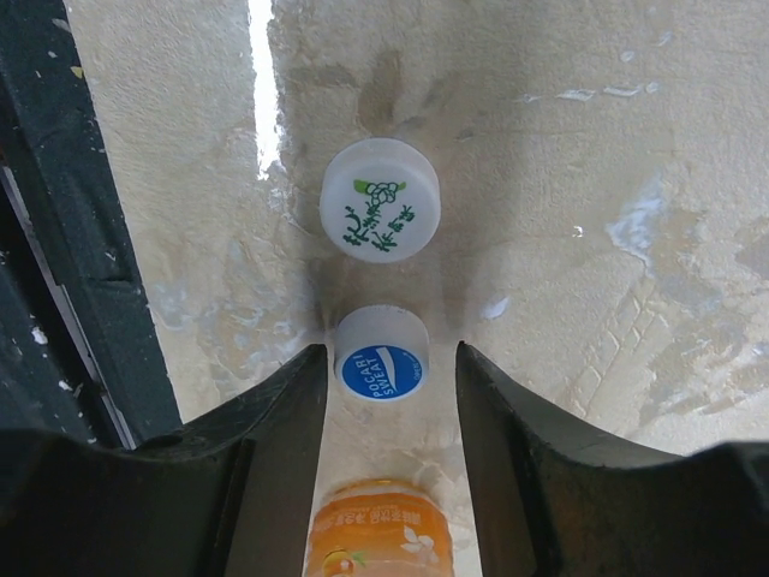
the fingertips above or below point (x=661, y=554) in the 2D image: Above.
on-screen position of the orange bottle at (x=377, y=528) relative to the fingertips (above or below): Below.
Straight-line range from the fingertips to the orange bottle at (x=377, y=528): 8.6 cm.
